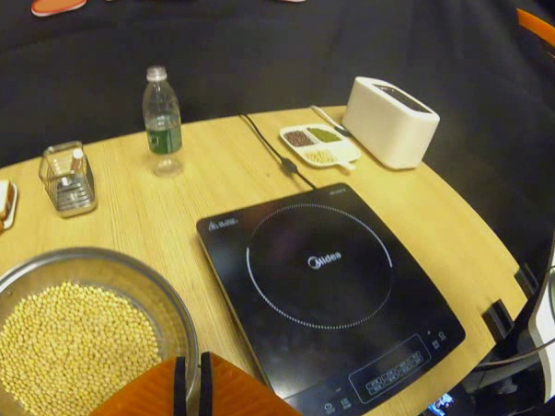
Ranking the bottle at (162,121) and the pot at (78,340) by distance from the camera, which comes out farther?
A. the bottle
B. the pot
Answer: A.
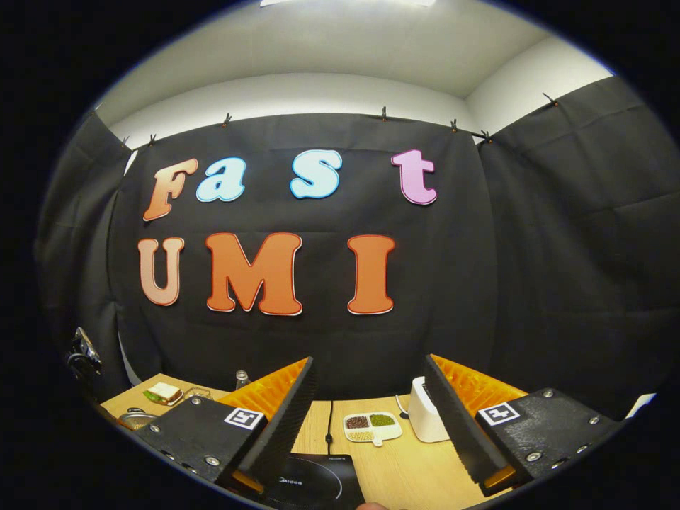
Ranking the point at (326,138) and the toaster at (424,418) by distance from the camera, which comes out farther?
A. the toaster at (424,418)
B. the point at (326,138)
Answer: B.
